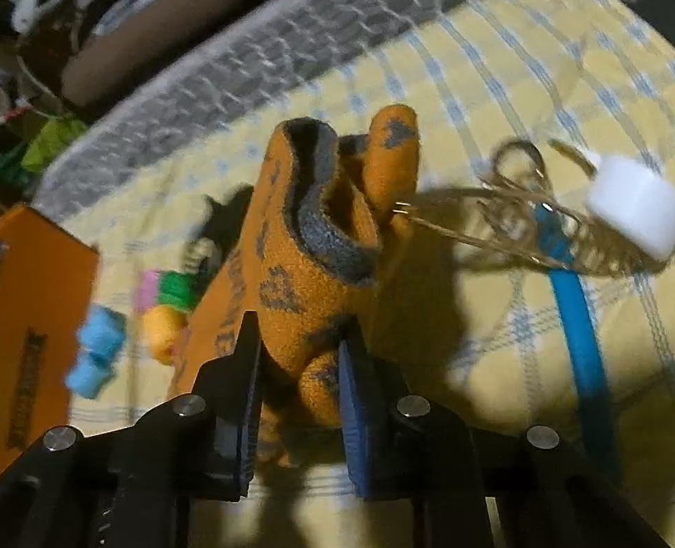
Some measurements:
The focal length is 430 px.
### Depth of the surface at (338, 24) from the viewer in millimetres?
343mm.

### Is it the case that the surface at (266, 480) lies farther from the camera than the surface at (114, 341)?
no

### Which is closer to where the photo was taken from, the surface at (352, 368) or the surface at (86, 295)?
The nearer one is the surface at (352, 368).

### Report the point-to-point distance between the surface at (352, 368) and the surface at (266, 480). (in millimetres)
Best guess: 132mm.

